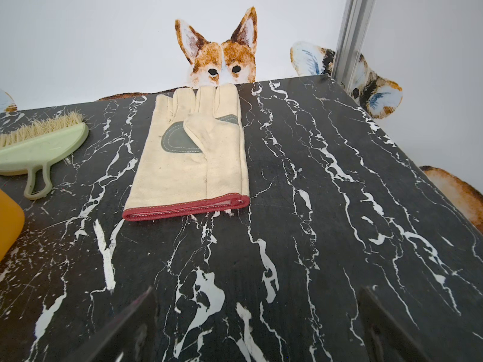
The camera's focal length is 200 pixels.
The gripper's remaining advance to be level with the glove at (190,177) is 147 mm.
The left/right displacement of the small green brush relative to the tool tip is 318 mm left.
The approach-axis offset between the TCP and the small green brush is 197 mm.
The off-center distance of the glove from the gripper centerline is 81 mm left.
